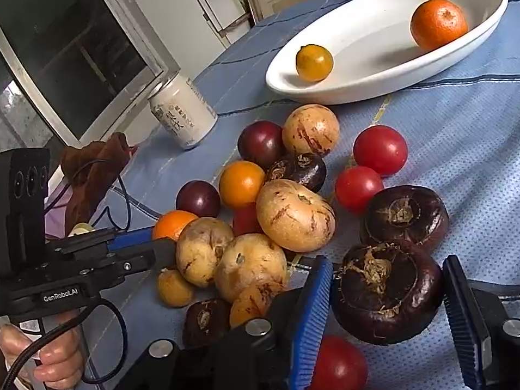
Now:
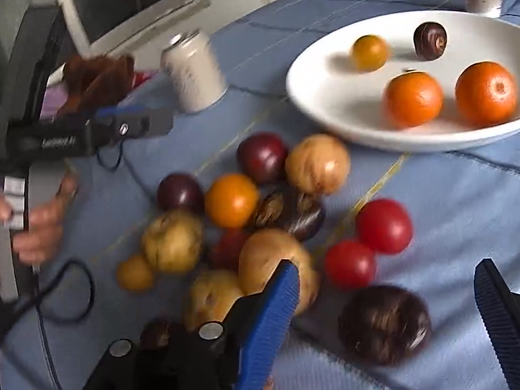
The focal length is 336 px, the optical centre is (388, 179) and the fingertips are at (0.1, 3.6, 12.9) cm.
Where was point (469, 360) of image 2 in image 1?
[495, 233]
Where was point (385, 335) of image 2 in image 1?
[403, 226]
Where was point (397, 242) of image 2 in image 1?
[396, 158]
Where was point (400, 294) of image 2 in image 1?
[408, 190]
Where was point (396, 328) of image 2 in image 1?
[411, 216]
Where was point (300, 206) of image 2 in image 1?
[301, 162]
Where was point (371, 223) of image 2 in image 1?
[367, 149]
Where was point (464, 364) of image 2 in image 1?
[491, 237]
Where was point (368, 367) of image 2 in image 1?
[396, 259]
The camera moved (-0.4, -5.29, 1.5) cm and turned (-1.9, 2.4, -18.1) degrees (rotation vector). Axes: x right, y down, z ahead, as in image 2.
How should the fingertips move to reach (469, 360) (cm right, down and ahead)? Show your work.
In image 1: (495, 233)
Lens distortion: too large to triangulate
Estimated depth ≈ 14.1 cm
Right of the camera ≈ 3.9 cm
Down from the camera ≈ 8.6 cm
From the fingertips = (right, down, depth) - fingertips = (3.9, 8.6, 14.1) - (0.1, 3.6, 12.9) = (3.8, 5.0, 1.2) cm
Is that point where the fingertips would close? no
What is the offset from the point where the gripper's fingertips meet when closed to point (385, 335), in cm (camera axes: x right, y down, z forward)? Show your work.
In image 1: (403, 226)
Lens distortion: too large to triangulate
Estimated depth ≈ 13.9 cm
Right of the camera ≈ -0.1 cm
Down from the camera ≈ 7.0 cm
From the fingertips = (right, down, depth) - fingertips = (-0.1, 7.0, 13.9) - (0.1, 3.6, 12.9) = (-0.2, 3.4, 1.0) cm
Is that point where the fingertips would close? no
